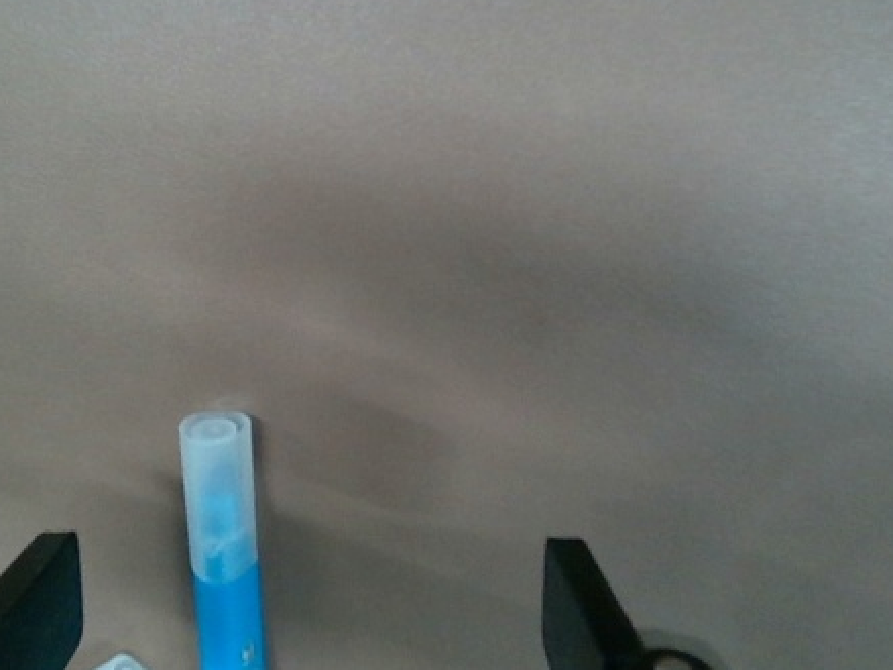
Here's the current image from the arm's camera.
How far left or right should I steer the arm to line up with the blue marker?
left by 2 centimetres

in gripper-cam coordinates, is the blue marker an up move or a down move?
down

